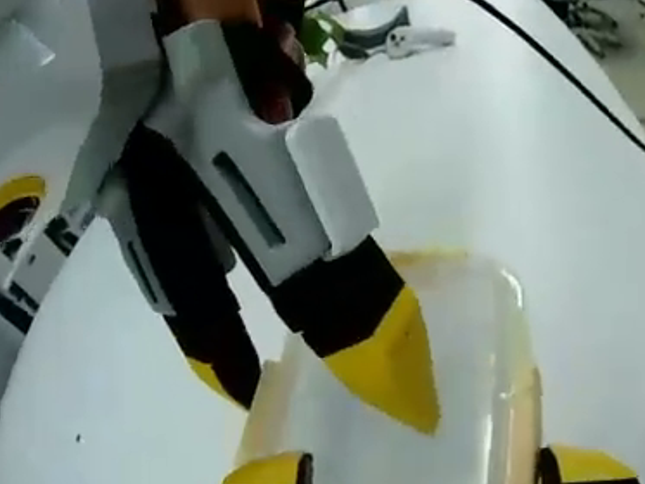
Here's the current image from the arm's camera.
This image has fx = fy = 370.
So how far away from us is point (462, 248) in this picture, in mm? 252 millimeters.
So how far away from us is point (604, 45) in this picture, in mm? 1967 millimeters.
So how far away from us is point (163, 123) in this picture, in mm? 85 millimeters.
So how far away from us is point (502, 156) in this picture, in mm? 304 millimeters.
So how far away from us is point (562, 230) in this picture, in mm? 220 millimeters.
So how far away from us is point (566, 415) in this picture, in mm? 142 millimeters.
